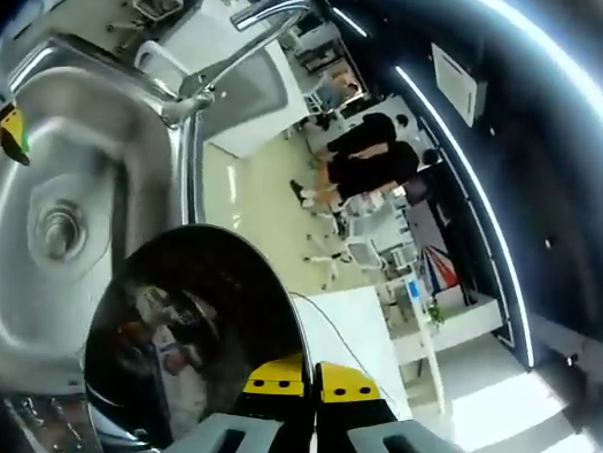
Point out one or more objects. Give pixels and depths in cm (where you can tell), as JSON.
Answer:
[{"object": "bowl", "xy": [185, 336], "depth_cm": 15.3}, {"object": "faucet", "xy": [247, 48], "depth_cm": 30.2}, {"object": "sink", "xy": [33, 186]}]

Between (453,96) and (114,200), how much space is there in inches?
138.05

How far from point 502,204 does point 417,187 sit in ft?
4.486

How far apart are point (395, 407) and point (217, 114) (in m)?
1.407

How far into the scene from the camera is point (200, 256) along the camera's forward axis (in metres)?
0.159

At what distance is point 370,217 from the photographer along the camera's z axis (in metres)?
2.360

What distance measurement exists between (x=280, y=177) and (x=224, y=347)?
2665 millimetres

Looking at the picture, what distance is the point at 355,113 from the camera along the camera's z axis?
4.300 metres

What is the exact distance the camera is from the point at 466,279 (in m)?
4.278

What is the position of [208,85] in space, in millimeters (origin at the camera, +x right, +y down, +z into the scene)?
(-160, -238, 340)

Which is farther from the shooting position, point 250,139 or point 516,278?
point 516,278

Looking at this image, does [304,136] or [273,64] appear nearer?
[273,64]

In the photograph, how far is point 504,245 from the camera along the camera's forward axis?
2786mm

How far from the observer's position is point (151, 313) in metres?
0.155

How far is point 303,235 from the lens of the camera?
8.650 ft

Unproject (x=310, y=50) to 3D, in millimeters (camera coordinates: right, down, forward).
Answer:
(140, -4209, 4671)

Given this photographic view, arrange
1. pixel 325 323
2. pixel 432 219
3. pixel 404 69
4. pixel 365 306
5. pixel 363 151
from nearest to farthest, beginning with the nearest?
pixel 325 323, pixel 365 306, pixel 363 151, pixel 404 69, pixel 432 219

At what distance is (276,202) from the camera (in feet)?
7.921
